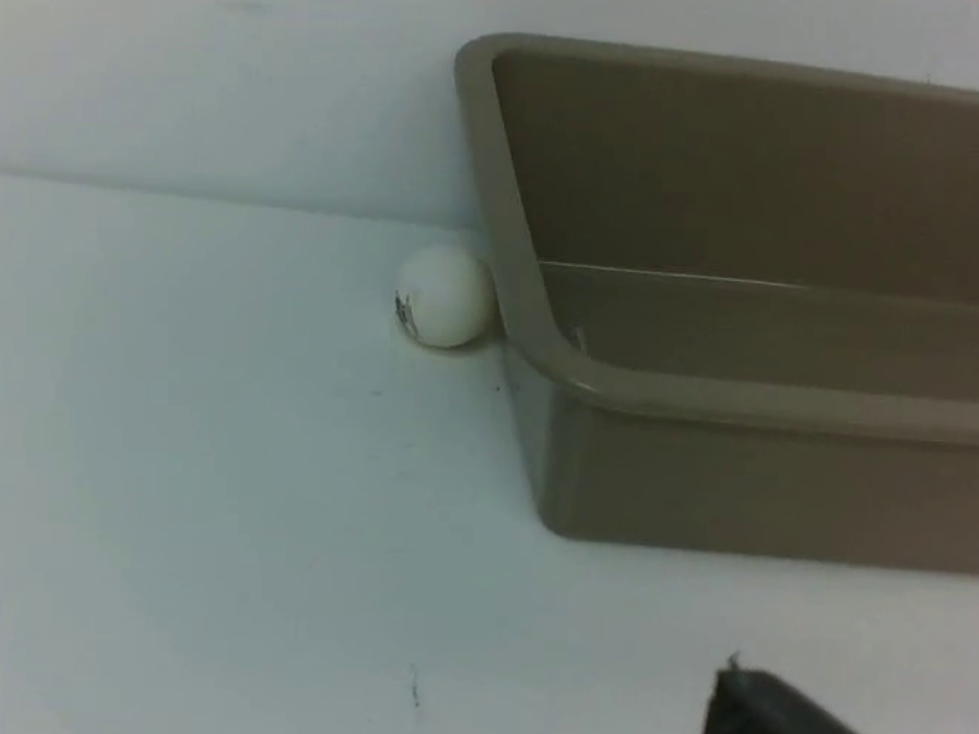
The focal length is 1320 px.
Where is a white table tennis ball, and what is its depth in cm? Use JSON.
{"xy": [446, 296], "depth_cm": 50.7}
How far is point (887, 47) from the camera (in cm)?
55.1
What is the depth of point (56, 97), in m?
0.555
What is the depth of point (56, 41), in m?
0.539
